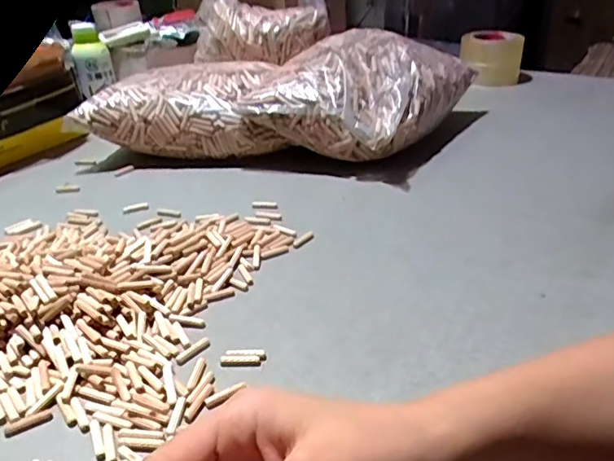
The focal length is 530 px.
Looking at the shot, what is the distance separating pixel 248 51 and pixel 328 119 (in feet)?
1.147

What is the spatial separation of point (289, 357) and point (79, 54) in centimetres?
78.2

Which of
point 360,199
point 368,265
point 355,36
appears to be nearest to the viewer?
point 368,265

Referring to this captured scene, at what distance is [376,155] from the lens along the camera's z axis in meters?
0.678

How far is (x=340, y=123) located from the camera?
667 millimetres

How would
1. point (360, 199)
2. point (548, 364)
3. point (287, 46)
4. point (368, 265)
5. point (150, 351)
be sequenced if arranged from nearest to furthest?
point (548, 364) < point (150, 351) < point (368, 265) < point (360, 199) < point (287, 46)

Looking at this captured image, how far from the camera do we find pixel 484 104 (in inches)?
36.62

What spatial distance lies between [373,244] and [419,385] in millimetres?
192

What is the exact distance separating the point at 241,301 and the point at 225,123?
0.339 metres

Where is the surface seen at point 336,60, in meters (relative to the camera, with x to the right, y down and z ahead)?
(0.041, -0.235, 0.728)

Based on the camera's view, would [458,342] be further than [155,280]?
No

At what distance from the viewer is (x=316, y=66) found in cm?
71.8

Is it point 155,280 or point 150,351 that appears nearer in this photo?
point 150,351

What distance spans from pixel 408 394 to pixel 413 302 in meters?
0.096

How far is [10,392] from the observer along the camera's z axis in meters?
0.370

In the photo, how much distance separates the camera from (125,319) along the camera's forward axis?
1.357 ft

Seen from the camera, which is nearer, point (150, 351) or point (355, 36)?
point (150, 351)

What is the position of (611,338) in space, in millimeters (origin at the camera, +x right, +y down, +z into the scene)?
(182, 65, 315)

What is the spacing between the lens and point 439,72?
80.2cm

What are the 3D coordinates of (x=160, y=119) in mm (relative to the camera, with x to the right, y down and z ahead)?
(-198, -150, 711)

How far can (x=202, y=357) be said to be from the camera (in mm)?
387

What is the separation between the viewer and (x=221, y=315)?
0.436 m

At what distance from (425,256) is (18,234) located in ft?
1.422
